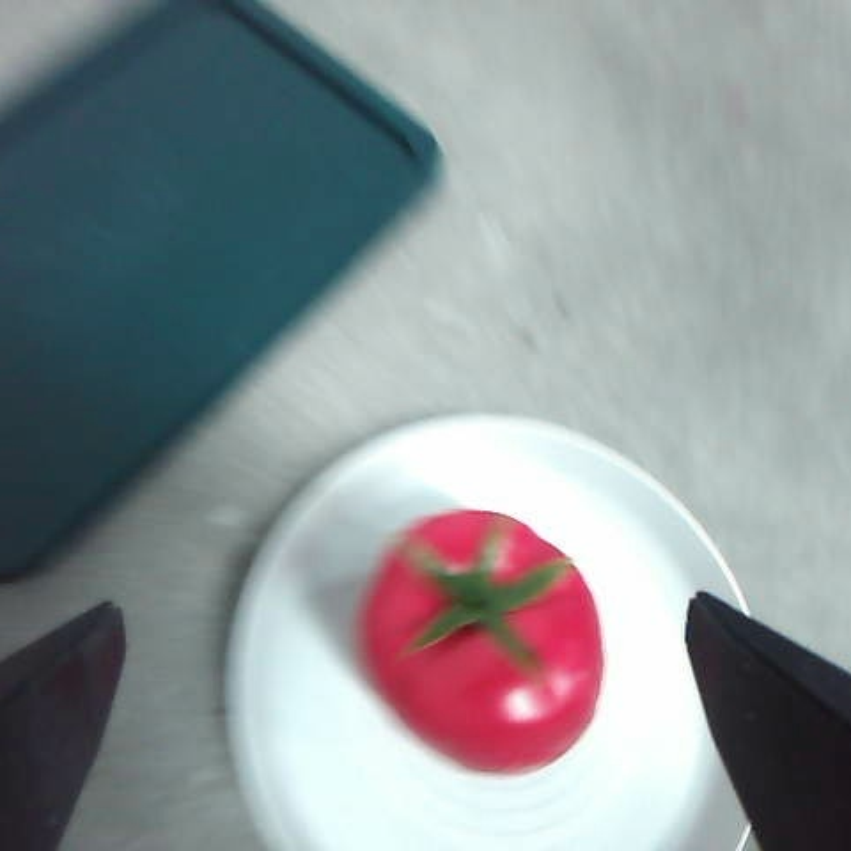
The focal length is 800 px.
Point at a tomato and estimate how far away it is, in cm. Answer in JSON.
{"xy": [479, 624], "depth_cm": 23.8}
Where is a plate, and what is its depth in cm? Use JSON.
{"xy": [337, 779], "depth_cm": 27.2}
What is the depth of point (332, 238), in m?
0.35
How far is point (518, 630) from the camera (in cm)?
23.9
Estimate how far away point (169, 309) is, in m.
0.33
